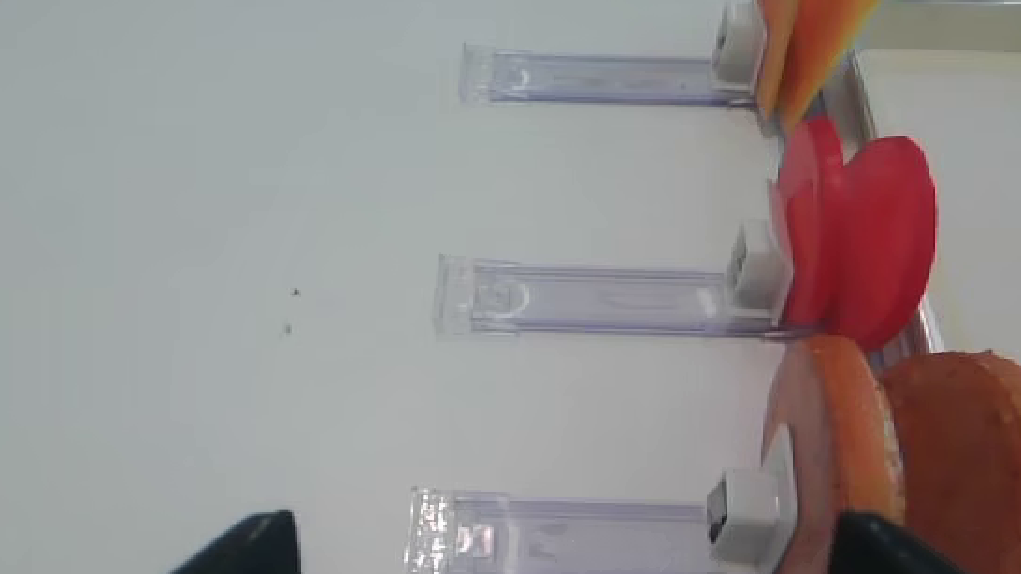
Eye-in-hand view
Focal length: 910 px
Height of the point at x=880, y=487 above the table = 3.8 inches
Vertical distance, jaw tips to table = 7.9 inches
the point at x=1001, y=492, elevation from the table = 3.2 inches
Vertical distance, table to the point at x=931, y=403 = 2.7 inches
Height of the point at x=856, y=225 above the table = 2.4 inches
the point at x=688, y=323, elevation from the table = 0.0 inches
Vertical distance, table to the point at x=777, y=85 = 1.1 inches
